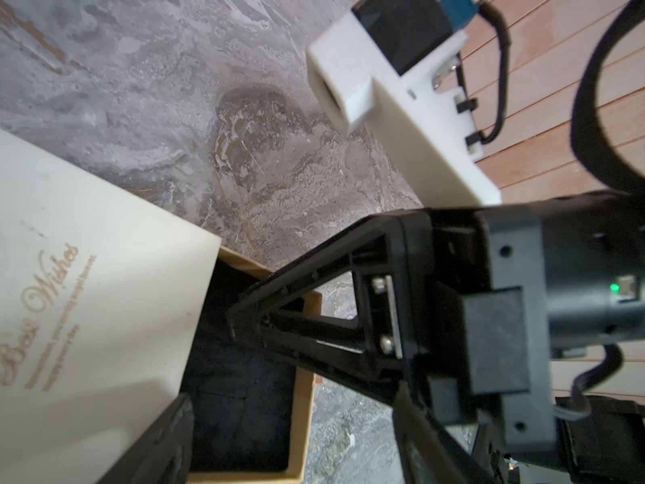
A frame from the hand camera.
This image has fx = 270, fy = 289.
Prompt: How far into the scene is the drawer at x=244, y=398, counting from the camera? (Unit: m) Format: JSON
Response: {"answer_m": 0.126}

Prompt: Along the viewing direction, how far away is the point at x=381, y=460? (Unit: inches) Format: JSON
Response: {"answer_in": 8.4}

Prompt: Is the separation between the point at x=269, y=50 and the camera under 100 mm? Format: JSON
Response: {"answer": false}

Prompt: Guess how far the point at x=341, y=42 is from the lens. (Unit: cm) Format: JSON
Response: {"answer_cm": 9.1}

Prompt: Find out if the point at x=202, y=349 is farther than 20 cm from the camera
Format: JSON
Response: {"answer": false}

